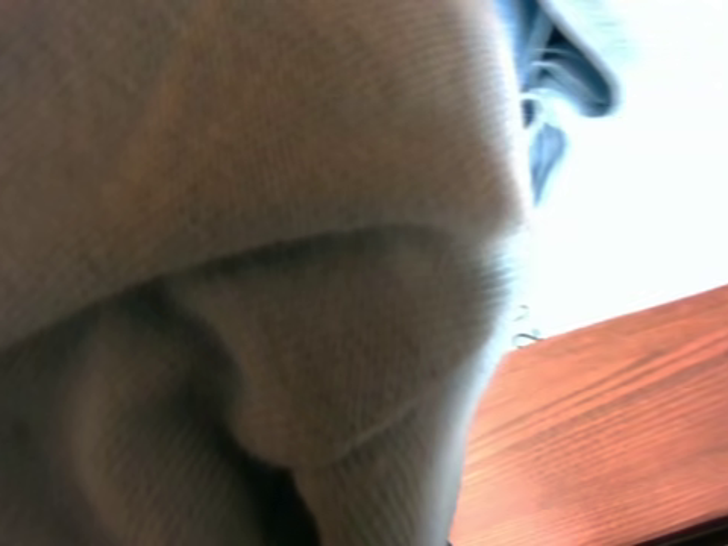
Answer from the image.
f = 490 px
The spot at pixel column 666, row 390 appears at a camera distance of 0.308 meters.
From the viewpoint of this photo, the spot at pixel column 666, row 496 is 0.368 meters away.
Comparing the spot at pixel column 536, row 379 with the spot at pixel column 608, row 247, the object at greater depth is the spot at pixel column 536, row 379.
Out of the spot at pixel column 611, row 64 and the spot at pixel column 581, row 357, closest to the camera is the spot at pixel column 611, row 64.
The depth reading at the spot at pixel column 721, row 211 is 0.242 meters.
